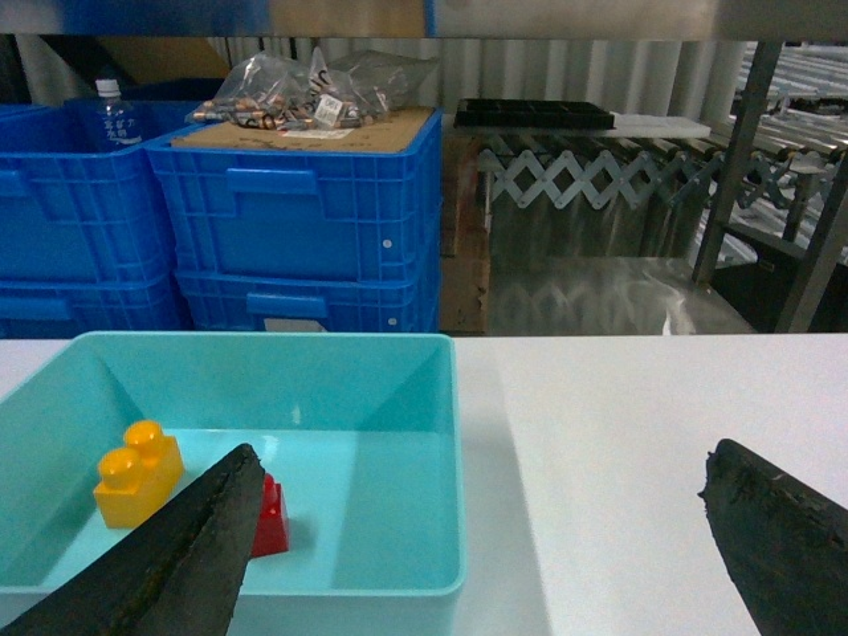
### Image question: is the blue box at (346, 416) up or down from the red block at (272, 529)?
up

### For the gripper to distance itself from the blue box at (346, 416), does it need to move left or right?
right

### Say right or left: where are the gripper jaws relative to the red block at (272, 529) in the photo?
right

